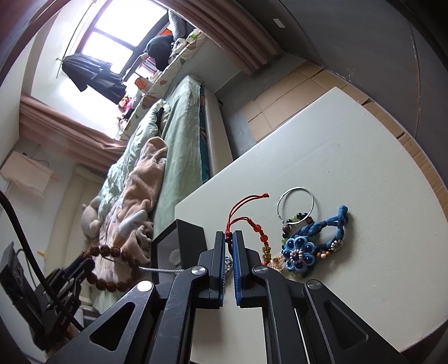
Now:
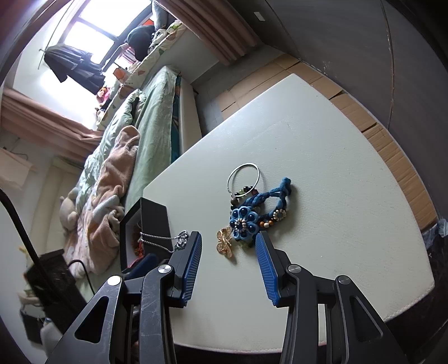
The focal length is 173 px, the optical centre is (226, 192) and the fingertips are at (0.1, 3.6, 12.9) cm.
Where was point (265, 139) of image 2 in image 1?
[314, 160]
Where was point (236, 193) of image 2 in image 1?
[288, 220]
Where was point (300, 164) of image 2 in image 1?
[352, 190]
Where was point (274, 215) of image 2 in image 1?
[332, 245]
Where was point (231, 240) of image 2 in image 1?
[282, 269]
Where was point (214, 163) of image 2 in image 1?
[259, 184]
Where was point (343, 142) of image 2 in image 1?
[394, 167]
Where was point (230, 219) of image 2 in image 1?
[282, 248]
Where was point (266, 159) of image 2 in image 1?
[317, 182]
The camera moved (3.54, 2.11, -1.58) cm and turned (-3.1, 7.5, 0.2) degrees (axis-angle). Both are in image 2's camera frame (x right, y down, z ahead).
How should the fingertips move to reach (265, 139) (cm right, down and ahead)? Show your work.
Same point in image 1: (314, 160)
Lens distortion: too large to triangulate
Depth ≈ 22.9 cm
Right of the camera ≈ 5.3 cm
Down from the camera ≈ -7.4 cm
Offset = (right, down, depth) - fingertips = (5.3, -7.4, 22.9) - (0.1, 3.6, 12.9) = (5.2, -11.0, 10.0) cm
Would the fingertips close on that exact spot? no
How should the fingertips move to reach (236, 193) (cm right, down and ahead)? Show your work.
Same point in image 1: (288, 220)
Lens distortion: too large to triangulate
Depth ≈ 22.4 cm
Right of the camera = (x - centre x) · depth / focal length = (236 - 226) · 22.4 / 173 = 1.3 cm
Down from the camera = (y - centre y) · depth / focal length = (193 - 192) · 22.4 / 173 = 0.1 cm
Offset = (right, down, depth) - fingertips = (1.3, 0.1, 22.4) - (0.1, 3.6, 12.9) = (1.2, -3.5, 9.5) cm
Would the fingertips close on that exact spot? no
